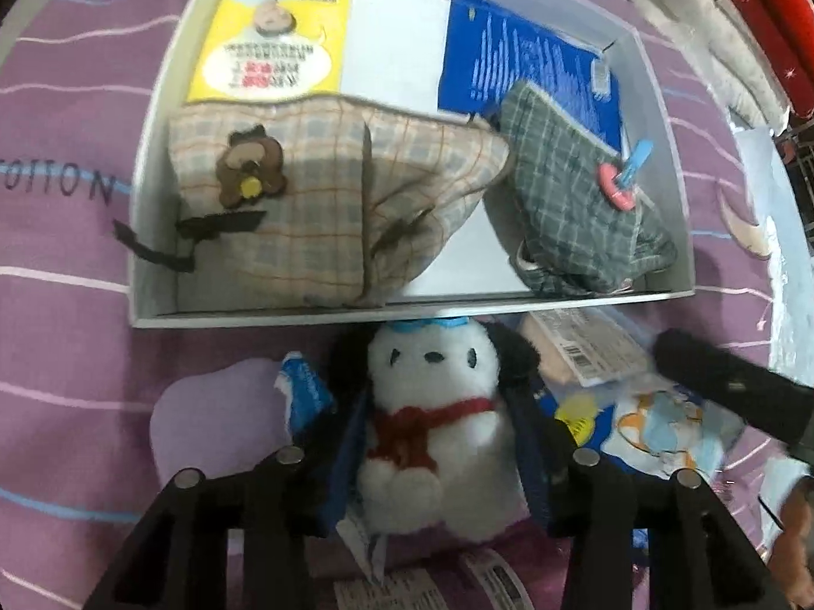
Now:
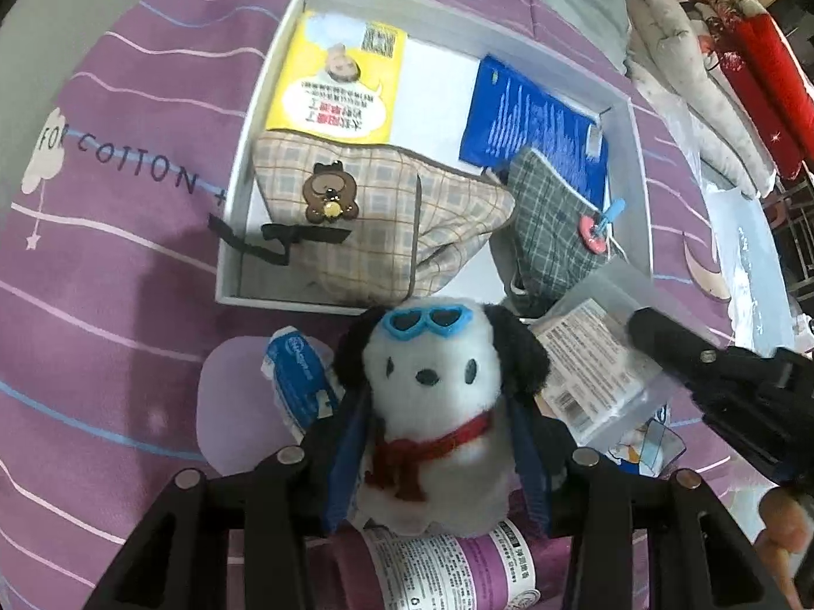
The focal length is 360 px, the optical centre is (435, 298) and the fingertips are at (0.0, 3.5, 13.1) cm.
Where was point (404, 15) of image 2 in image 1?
out of view
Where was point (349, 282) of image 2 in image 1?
[275, 282]
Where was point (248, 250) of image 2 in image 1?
[155, 258]
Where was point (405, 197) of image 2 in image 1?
[346, 156]
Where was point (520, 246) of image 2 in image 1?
[524, 206]
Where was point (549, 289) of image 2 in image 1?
[566, 260]
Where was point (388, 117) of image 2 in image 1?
[334, 67]
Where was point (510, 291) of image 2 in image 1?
[516, 265]
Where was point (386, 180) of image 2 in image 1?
[319, 138]
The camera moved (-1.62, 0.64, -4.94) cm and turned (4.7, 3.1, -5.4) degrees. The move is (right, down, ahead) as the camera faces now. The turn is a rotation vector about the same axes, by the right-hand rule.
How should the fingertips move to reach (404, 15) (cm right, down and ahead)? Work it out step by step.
Match in image 1: out of view, so can't triangulate
Estimated depth ≈ 18.4 cm
Right of the camera ≈ -2.1 cm
Down from the camera ≈ -18.9 cm
Offset = (right, down, depth) − fingertips = (-2.1, -18.9, 18.4) − (0.0, 3.5, 13.1) = (-2.1, -22.4, 5.3) cm
Between the fingers? no
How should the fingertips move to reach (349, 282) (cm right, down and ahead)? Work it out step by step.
Match in image 1: (275, 282)
Lens distortion: small
Corrected for the turn = (275, 282) rotated by (-4.7, -3.1, 5.4) degrees = (252, 295)
Disparity in x = 252 − 349 = -97 px
Pixels from centre = 252 − 435 = -183 px
Depth = (focal length × move right − pixels from centre × move ahead) ÷ disparity = (360 × (-1.62) − (-183) × (-4.94)) ÷ (-97) = (-583.2 − 904.02) ÷ (-97) = -1487.22 ÷ (-97) = 15.3 cm
Right of the camera = (x − centre x) × depth ÷ focal length = (349 − 435) × 15.3 ÷ 360 = -3.7 cm
Down from the camera = (y − centre y) × depth ÷ focal length = (282 − 298) × 15.3 ÷ 360 = -0.7 cm
Offset = (right, down, depth) − fingertips = (-3.7, -0.7, 15.3) − (0.0, 3.5, 13.1) = (-3.7, -4.2, 2.2) cm
Between the fingers? no
